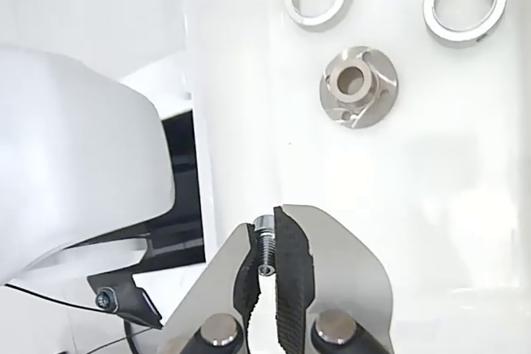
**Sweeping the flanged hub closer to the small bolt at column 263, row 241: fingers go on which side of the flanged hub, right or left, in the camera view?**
right

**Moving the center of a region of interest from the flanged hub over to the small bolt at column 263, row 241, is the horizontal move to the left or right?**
left

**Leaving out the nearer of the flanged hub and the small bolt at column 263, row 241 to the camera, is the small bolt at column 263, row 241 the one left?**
no

